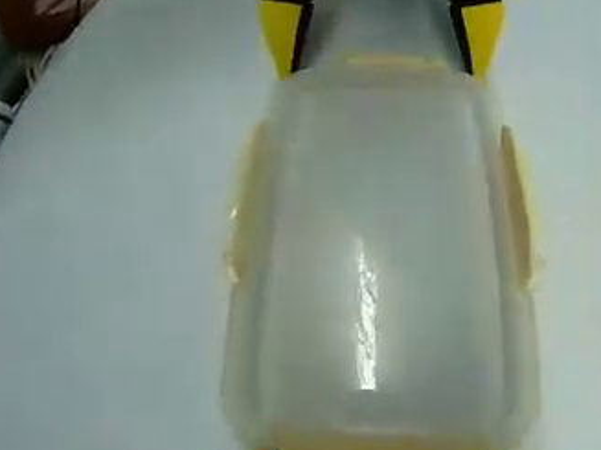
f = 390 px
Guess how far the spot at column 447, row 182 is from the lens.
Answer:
about 14.1 cm
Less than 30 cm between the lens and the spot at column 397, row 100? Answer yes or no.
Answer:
yes
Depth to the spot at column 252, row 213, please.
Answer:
about 15.4 cm
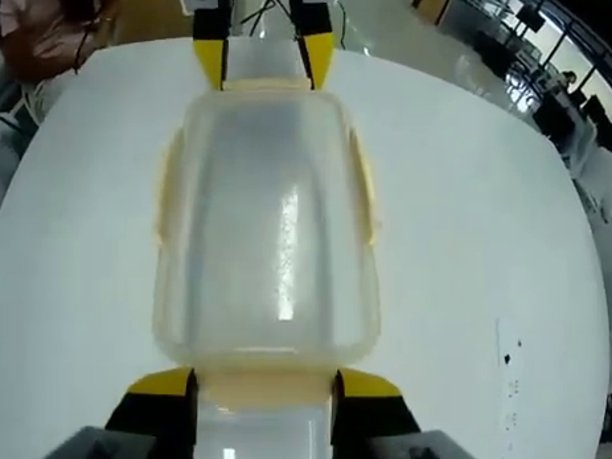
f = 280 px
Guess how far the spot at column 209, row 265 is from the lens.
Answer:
about 16.9 cm
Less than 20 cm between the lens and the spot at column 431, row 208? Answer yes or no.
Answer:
no
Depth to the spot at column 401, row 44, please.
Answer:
about 238.7 cm
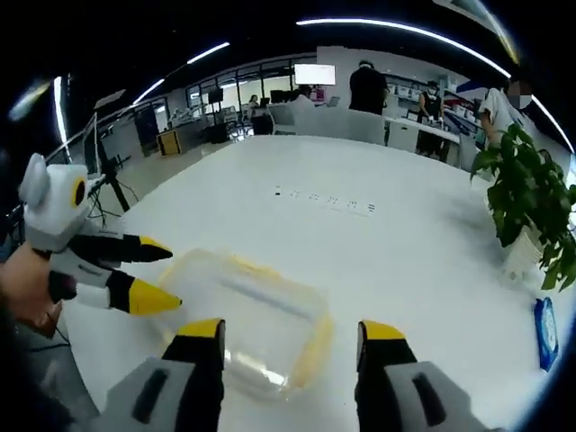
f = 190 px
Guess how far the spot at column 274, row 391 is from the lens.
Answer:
about 14.4 cm
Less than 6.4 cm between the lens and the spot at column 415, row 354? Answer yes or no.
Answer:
no
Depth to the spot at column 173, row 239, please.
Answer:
about 33.9 cm
